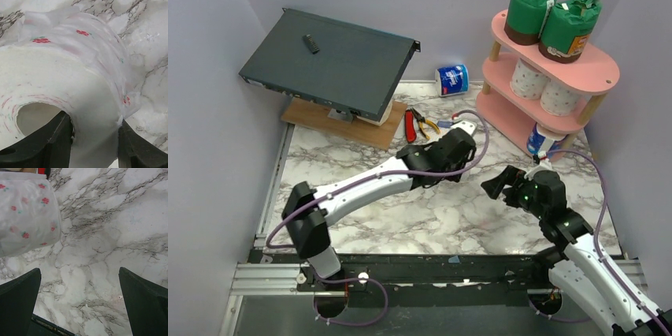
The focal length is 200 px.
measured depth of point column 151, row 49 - 31.7 cm
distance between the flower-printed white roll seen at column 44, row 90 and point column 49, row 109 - 3.1 cm
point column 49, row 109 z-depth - 14.6 cm
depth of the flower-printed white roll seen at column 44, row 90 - 11.9 cm
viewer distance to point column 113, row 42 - 17.3 cm
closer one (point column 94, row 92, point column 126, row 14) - point column 94, row 92
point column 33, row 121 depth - 14.3 cm
